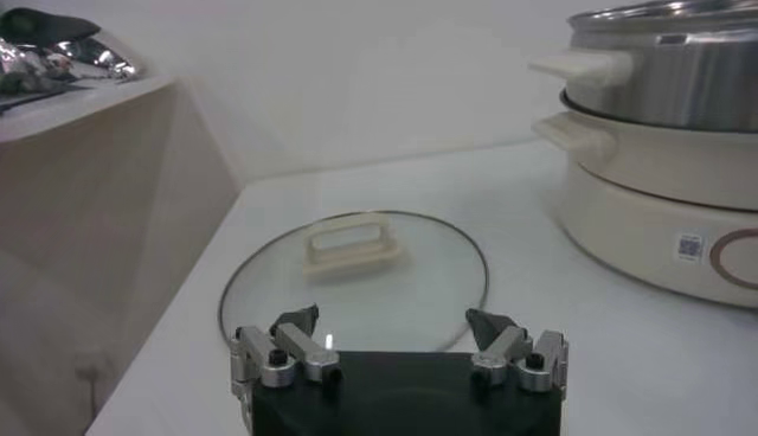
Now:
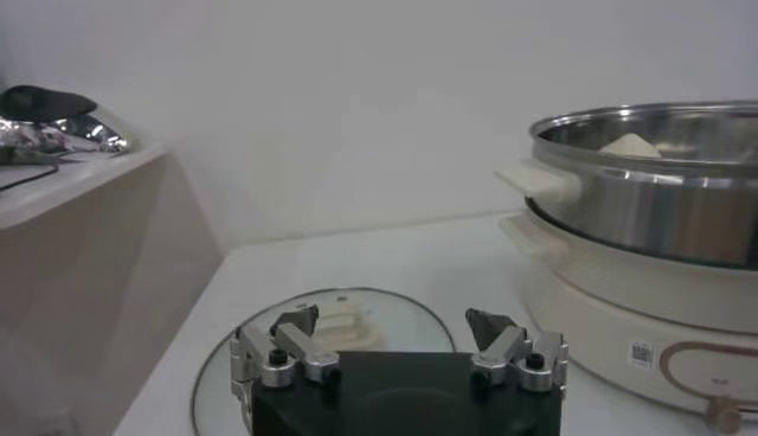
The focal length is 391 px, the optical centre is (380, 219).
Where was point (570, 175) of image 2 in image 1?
[618, 53]
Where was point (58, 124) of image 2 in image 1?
[63, 50]
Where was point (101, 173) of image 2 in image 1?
[109, 96]
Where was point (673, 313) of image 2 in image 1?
[731, 198]
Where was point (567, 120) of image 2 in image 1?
[610, 15]
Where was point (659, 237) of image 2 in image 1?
[721, 107]
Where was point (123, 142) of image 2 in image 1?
[131, 69]
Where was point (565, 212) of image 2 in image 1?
[611, 100]
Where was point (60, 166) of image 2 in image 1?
[68, 91]
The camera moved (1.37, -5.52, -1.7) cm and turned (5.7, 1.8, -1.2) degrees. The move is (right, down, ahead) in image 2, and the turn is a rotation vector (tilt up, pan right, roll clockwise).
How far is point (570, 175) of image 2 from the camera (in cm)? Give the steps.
In image 1: (618, 53)
Lens distortion: small
Corrected for the turn = (618, 53) rotated by (-5.7, -1.8, 1.2) degrees = (596, 104)
Disparity in y = 104 - 175 = -71 px
Pixels from centre = 104 - 219 = -115 px
Depth = (focal length * move down - pixels from centre * move ahead) / disparity = (391 * (-5.52) - (-115) * (-1.7)) / (-71) = (-2158.32 - 195.5) / (-71) = -2353.82 / (-71) = 33.2 cm
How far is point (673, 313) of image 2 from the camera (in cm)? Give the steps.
In image 1: (731, 198)
Lens distortion: small
Corrected for the turn = (731, 198) rotated by (-5.7, -1.8, 1.2) degrees = (710, 244)
Disparity in y = 244 - 313 = -69 px
Pixels from centre = 244 - 219 = 25 px
Depth = (focal length * move down - pixels from centre * move ahead) / disparity = (391 * (-5.52) - 25 * (-1.7)) / (-69) = (-2158.32 - (-42.5)) / (-69) = -2115.82 / (-69) = 30.7 cm
